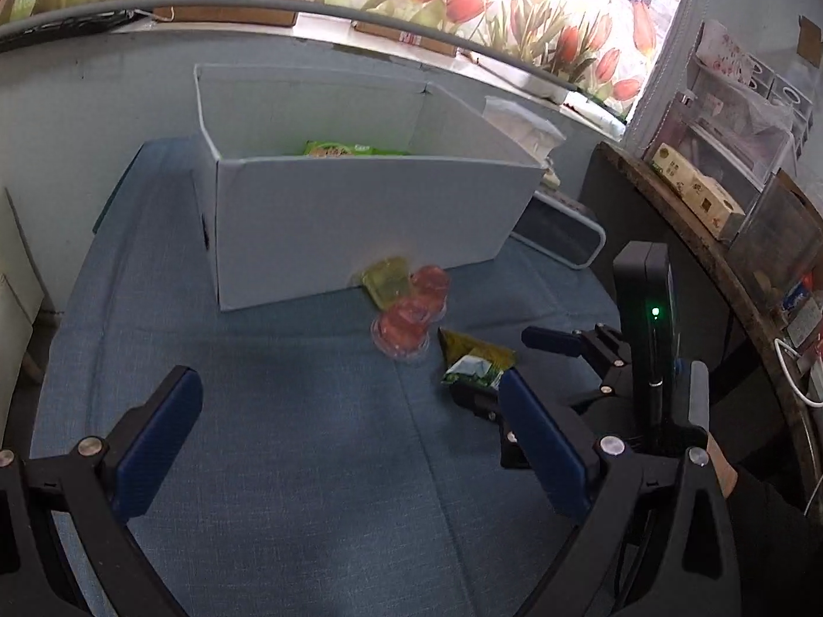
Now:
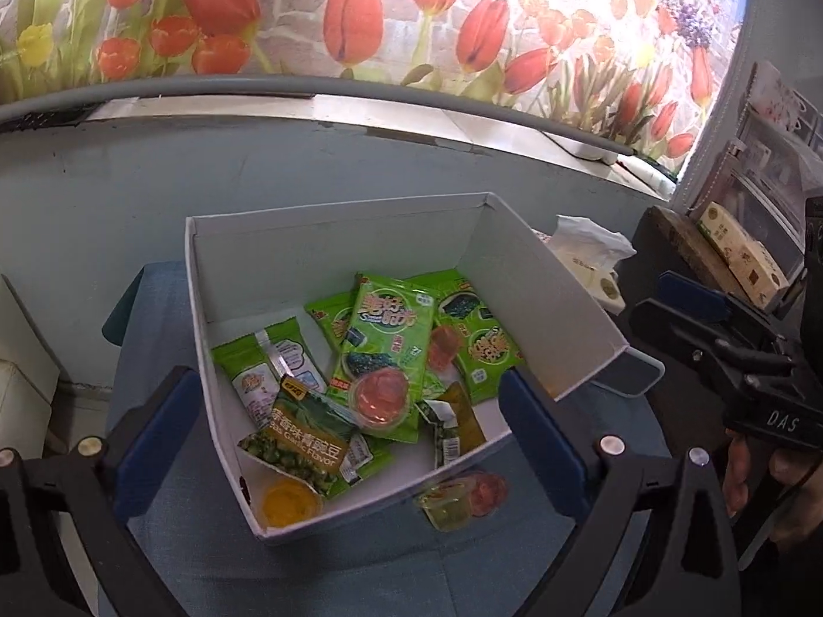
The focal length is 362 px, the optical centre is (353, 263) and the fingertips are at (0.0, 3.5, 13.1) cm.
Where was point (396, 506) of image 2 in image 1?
[343, 291]
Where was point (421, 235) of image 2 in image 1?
[370, 109]
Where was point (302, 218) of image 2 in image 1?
[278, 75]
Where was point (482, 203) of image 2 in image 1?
[423, 90]
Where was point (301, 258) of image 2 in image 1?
[273, 111]
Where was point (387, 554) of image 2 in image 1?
[334, 330]
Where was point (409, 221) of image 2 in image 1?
[360, 94]
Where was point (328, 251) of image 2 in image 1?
[294, 109]
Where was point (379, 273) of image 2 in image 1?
[333, 139]
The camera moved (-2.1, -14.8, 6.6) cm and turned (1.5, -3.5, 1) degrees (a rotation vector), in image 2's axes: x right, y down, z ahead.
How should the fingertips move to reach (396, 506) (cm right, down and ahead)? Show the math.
Same point in image 1: (343, 291)
Lens distortion: too large to triangulate
Depth ≈ 22.1 cm
Right of the camera ≈ 3.1 cm
Down from the camera ≈ 17.9 cm
Offset = (right, down, depth) − fingertips = (3.1, 17.9, 22.1) − (0.0, 3.5, 13.1) = (3.1, 14.4, 9.0) cm
Would closing now pinch that exact spot? no
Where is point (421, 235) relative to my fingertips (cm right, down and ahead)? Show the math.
Same point in image 1: (370, 109)
Lens distortion: too large to triangulate
Depth ≈ 33.8 cm
Right of the camera = (x − centre x) × depth ÷ focal length = (421 − 353) × 33.8 ÷ 362 = 6.3 cm
Down from the camera = (y − centre y) × depth ÷ focal length = (235 − 263) × 33.8 ÷ 362 = -2.6 cm
Offset = (right, down, depth) − fingertips = (6.3, -2.6, 33.8) − (0.0, 3.5, 13.1) = (6.3, -6.1, 20.7) cm
Would closing now pinch that exact spot? no
